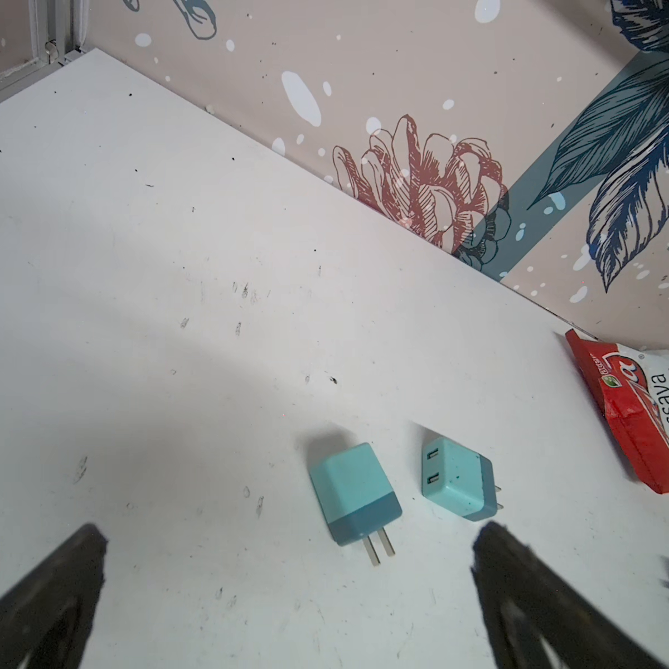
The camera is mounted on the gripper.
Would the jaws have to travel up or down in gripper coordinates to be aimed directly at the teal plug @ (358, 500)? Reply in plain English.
In the end effector's frame, the vertical direction toward the teal plug @ (358, 500) is down.
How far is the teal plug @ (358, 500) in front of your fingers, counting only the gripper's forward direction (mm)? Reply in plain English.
Along the tool axis, the teal plug @ (358, 500) sits beyond the tool tip by 93 millimetres.
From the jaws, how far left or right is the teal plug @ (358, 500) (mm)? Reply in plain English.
To be in line with the teal plug @ (358, 500), the fingertips should slide 44 millimetres to the right.
